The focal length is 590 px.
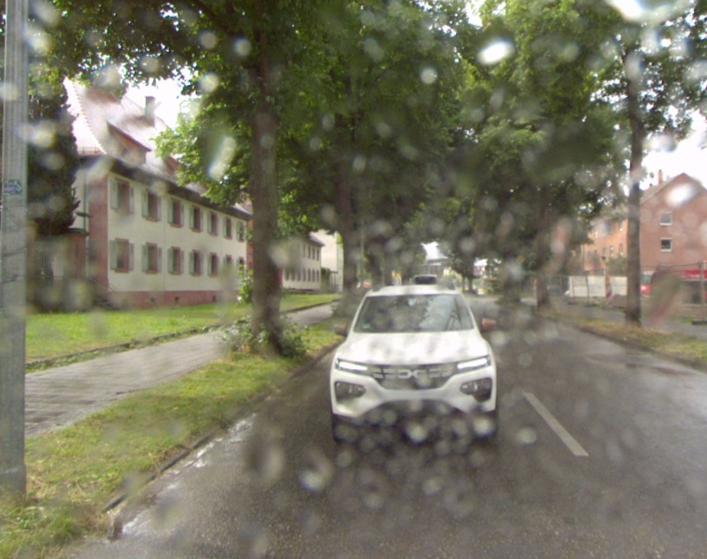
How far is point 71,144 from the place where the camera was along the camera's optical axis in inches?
1042

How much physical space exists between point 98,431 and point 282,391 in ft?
10.1

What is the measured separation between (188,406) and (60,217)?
2073 cm

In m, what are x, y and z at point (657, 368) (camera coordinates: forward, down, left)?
(10.66, 1.69, -5.83)

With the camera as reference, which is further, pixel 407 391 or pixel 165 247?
pixel 165 247

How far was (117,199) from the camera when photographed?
30616 mm

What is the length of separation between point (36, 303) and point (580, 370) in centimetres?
2139

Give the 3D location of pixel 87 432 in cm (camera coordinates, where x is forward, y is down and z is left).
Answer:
(655, 159, 269)

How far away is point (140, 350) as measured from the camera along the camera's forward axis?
536 inches

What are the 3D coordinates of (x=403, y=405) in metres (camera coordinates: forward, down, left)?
(5.18, 1.11, -0.47)

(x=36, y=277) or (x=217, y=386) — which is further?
(x=36, y=277)

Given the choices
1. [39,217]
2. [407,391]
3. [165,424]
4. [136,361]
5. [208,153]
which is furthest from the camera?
[39,217]

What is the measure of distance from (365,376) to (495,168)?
2117 centimetres

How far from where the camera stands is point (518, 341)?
15.6m

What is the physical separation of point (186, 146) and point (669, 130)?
15.7 m

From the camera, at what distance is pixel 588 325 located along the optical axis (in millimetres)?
18801

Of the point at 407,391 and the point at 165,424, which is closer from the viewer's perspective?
the point at 407,391

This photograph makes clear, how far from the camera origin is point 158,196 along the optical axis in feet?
115

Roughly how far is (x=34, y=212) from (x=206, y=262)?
637 inches

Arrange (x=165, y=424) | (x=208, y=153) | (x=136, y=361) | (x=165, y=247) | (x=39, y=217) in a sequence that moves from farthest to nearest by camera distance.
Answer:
(x=165, y=247) > (x=39, y=217) > (x=208, y=153) > (x=136, y=361) > (x=165, y=424)

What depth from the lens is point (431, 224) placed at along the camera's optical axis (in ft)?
223

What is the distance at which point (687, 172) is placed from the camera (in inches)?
2290

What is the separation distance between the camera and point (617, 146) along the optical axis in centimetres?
2411
